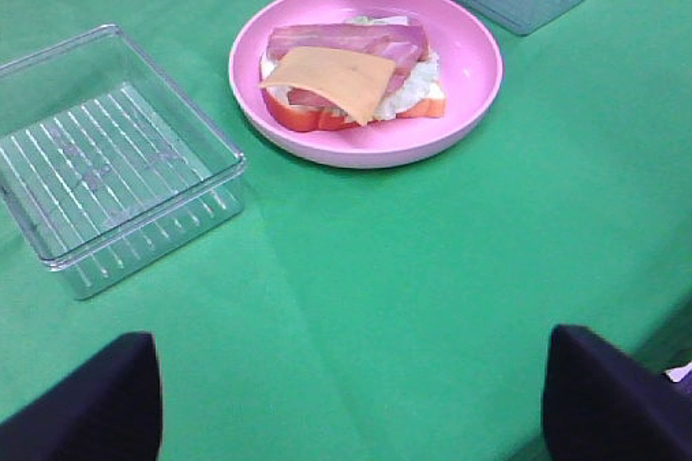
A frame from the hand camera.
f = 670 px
> If the end effector travels 0.3 m straight along where it's pointed, does it stop short of the yellow cheese slice near (x=350, y=79)?
A. No B. Yes
B. Yes
> how far sideways is the yellow cheese slice near (x=350, y=79) from the tool tip
Give it in metres.
Right by 0.006 m.
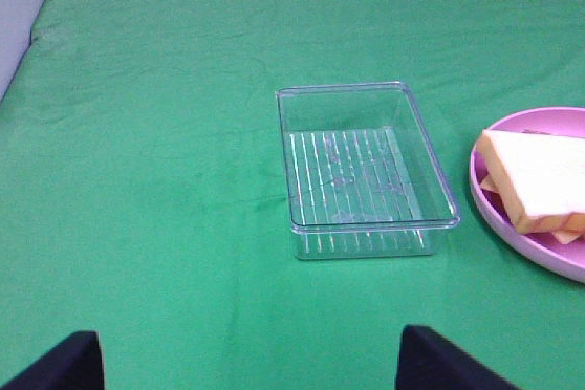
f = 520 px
> If the end effector travels 0.1 m straight along where it's pointed, does it stop short of the white bread slice near (x=537, y=170)?
A. Yes B. No
A. Yes
> how far sideways is the white bread slice near (x=537, y=170) from the tool tip
A. left by 0.246 m B. right by 0.246 m
B. right by 0.246 m
